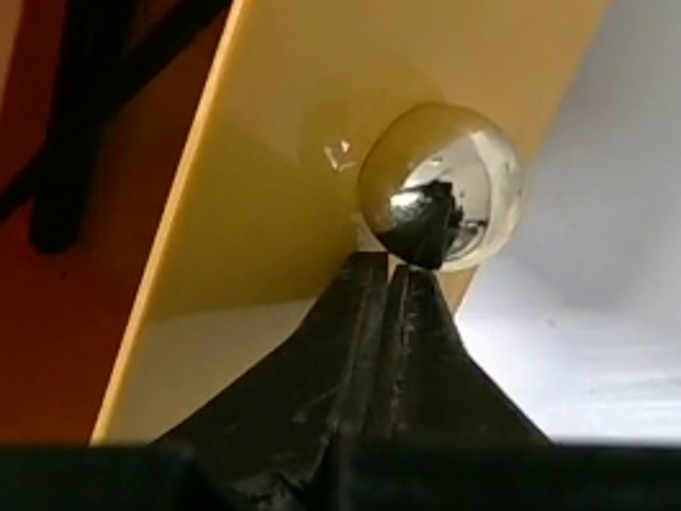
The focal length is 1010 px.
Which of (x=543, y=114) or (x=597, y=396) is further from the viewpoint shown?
(x=597, y=396)

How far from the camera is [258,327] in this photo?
5.54 inches

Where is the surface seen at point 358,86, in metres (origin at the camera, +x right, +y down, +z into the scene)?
(0.002, -0.022, 0.129)

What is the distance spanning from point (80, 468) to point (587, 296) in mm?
258

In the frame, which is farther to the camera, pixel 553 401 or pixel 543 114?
pixel 553 401

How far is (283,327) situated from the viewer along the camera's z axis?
0.145 m

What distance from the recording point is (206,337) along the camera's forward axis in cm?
13.5

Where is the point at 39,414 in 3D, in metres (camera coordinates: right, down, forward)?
(-0.060, 0.032, 0.213)

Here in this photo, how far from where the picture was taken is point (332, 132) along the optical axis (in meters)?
0.130

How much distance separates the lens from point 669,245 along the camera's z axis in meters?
0.262

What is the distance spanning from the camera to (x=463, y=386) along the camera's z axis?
0.313ft

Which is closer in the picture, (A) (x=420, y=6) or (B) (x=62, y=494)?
(B) (x=62, y=494)

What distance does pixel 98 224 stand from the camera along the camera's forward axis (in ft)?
0.808

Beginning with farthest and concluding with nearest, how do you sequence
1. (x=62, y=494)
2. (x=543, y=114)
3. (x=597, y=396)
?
(x=597, y=396) → (x=543, y=114) → (x=62, y=494)

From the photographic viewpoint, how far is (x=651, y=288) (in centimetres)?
26.9

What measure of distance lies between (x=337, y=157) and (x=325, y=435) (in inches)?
2.21

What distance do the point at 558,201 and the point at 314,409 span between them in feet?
0.669

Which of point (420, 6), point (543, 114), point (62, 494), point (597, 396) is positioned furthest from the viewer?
point (597, 396)

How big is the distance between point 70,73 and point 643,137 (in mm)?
145

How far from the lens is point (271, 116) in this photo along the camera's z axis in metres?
0.122

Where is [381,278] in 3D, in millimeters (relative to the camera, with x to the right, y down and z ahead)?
(6, 3, 134)

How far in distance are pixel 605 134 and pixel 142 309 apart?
0.176 m
